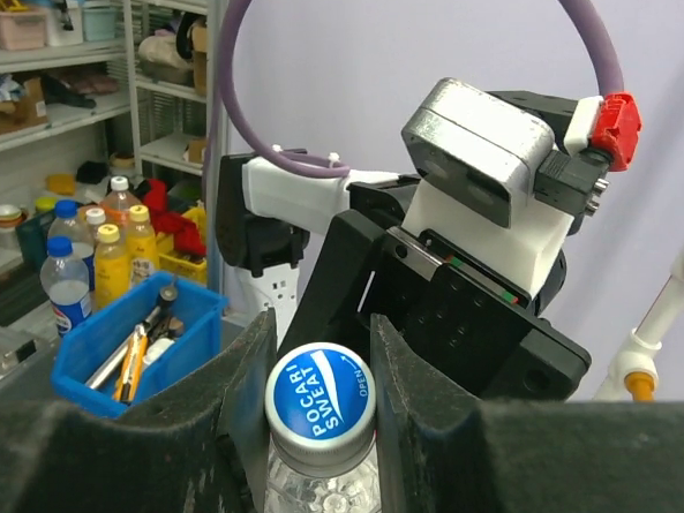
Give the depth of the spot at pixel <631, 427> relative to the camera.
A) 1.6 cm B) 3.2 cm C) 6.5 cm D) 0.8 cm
B
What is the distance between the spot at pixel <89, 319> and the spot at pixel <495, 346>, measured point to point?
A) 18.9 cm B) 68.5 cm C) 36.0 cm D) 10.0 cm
B
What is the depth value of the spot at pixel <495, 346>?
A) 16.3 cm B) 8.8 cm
A
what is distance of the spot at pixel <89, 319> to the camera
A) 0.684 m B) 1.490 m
A
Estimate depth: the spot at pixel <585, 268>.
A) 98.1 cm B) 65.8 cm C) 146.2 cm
B
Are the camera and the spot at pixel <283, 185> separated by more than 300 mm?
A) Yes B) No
A
